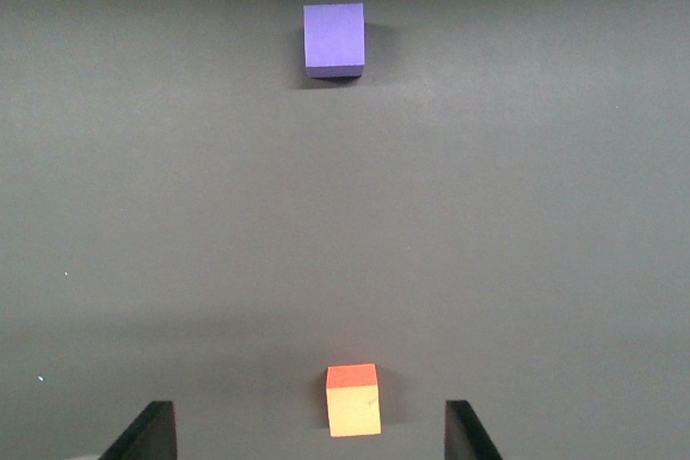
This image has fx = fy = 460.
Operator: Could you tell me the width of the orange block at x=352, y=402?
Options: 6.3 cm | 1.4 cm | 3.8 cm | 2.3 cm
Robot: 6.3 cm
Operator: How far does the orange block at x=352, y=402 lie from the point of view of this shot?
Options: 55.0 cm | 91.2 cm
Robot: 55.0 cm
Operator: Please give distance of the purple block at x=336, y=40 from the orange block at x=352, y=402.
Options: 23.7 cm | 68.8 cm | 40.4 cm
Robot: 40.4 cm
